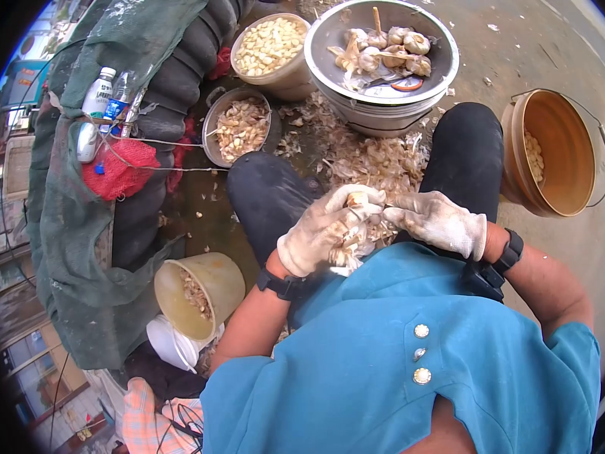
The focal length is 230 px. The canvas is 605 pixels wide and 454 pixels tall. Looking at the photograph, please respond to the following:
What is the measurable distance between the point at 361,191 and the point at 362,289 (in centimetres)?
12.8

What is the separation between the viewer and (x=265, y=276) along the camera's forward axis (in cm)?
31.0

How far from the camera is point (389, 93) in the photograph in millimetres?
425

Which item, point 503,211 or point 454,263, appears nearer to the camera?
point 454,263

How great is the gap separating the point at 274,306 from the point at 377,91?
47.6cm

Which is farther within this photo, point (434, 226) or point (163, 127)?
point (163, 127)

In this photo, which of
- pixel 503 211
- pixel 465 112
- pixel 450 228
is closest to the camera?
pixel 450 228

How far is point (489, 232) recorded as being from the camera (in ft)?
0.667

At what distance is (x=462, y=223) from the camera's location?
0.720 ft

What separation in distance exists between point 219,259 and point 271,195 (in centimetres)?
63.7

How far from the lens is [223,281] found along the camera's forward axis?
2.675ft

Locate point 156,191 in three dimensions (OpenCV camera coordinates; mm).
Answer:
(-578, -139, 778)

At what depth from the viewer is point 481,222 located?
0.211m

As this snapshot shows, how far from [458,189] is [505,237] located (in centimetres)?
11.3

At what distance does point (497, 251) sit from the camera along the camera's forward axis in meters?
0.197

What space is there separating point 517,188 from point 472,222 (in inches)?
12.75

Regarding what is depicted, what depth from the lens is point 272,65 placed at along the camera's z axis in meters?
0.540

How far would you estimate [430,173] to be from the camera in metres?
0.346

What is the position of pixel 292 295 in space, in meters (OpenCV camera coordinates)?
(-0.015, 0.096, 0.320)

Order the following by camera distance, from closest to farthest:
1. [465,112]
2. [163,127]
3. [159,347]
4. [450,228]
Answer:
1. [450,228]
2. [465,112]
3. [163,127]
4. [159,347]

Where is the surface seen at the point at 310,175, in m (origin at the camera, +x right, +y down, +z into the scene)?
(0.028, -0.177, 0.792)

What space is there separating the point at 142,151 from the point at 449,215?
0.556m

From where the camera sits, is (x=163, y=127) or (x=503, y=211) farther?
(x=503, y=211)
